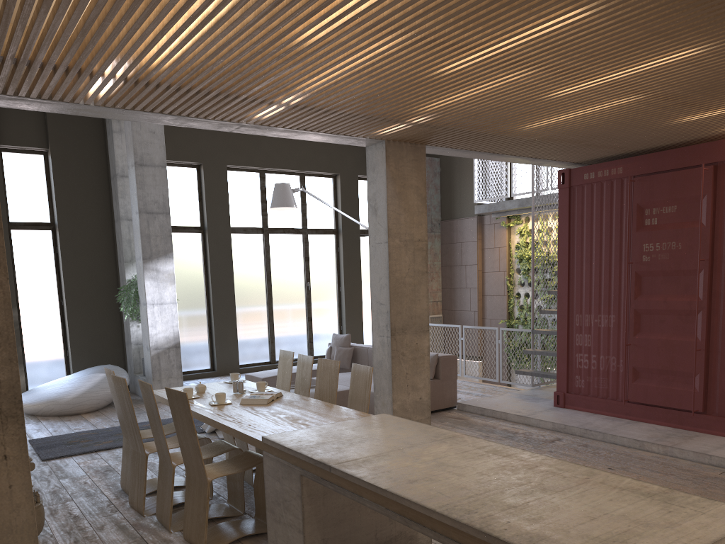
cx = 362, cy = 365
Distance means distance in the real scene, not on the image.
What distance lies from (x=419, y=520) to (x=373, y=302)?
4034 mm

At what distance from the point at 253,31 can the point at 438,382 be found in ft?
19.6

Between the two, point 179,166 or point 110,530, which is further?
point 179,166

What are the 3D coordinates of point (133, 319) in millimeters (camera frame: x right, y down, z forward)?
(-3847, -780, 10427)

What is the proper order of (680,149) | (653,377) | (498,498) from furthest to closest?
1. (653,377)
2. (680,149)
3. (498,498)

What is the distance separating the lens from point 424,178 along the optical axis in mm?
6452

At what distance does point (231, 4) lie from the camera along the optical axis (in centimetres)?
306

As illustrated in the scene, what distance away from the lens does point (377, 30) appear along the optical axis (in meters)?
3.39

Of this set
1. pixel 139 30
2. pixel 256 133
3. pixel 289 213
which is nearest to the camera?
pixel 139 30

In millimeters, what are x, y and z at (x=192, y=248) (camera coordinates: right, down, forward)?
(-3416, -2363, 12508)

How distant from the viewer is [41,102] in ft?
14.7

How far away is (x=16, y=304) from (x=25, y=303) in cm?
36

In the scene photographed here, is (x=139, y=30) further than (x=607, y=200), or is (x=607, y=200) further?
(x=607, y=200)

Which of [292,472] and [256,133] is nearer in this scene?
[292,472]

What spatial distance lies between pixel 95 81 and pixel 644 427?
6.41m

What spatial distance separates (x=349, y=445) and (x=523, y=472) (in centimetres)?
109

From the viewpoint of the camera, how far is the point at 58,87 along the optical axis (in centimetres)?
422

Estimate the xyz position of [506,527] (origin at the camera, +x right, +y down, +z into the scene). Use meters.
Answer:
(0.58, 0.65, 2.48)

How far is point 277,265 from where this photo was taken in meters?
13.6

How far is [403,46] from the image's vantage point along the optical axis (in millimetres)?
3652

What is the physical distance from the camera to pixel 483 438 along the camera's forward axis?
24.0 feet

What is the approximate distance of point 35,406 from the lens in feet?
30.4

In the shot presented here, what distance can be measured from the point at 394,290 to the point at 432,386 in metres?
2.59
